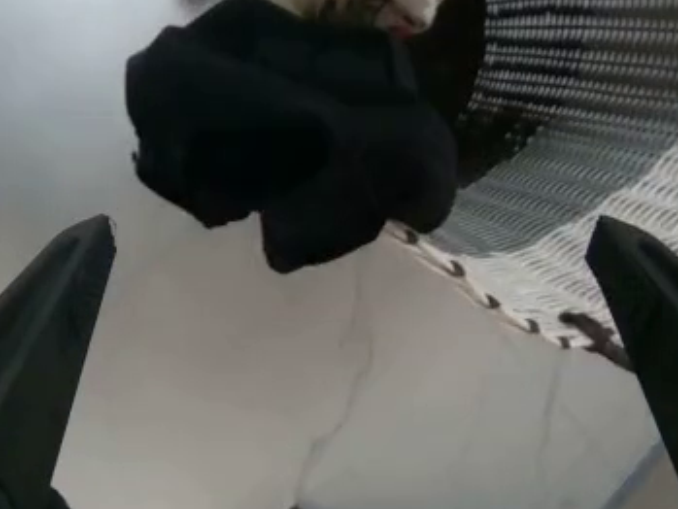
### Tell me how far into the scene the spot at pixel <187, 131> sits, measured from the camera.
25cm.

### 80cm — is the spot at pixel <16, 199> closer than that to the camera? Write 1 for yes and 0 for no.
1

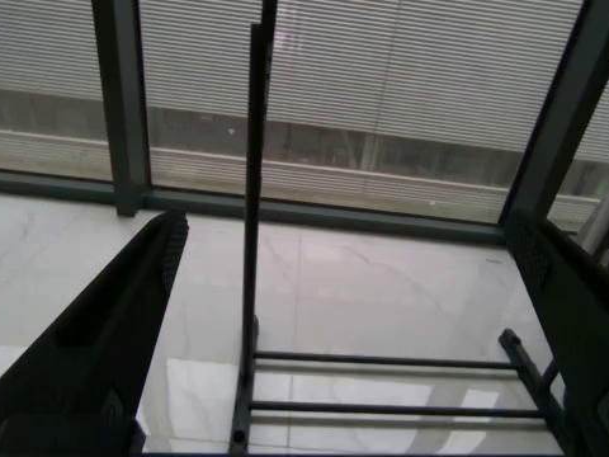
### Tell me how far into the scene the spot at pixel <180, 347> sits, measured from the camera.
98cm.

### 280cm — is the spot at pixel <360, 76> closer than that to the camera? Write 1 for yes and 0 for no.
1

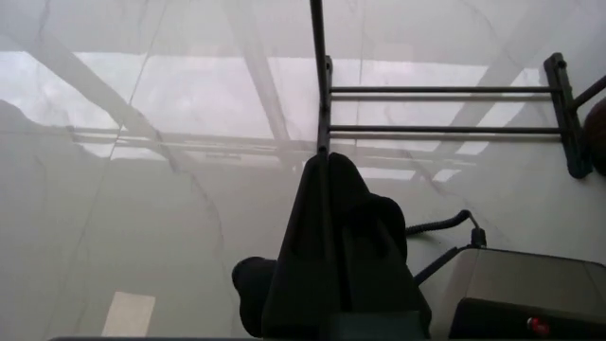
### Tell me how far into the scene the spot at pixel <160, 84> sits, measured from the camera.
104cm.

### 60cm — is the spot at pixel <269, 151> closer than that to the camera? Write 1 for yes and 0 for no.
0

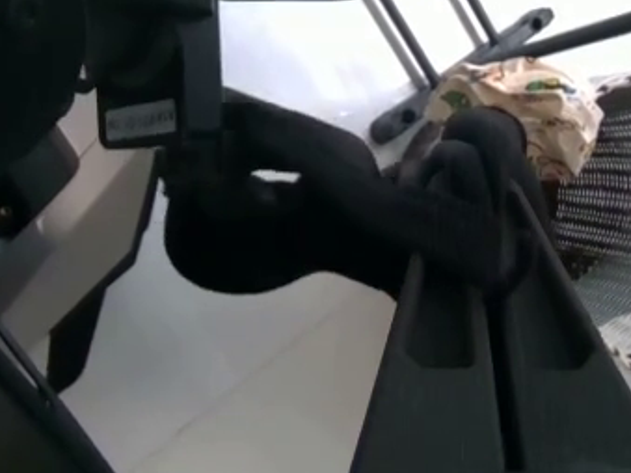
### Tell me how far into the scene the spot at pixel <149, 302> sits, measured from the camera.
89cm.

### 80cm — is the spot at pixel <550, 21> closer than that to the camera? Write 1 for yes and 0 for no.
0

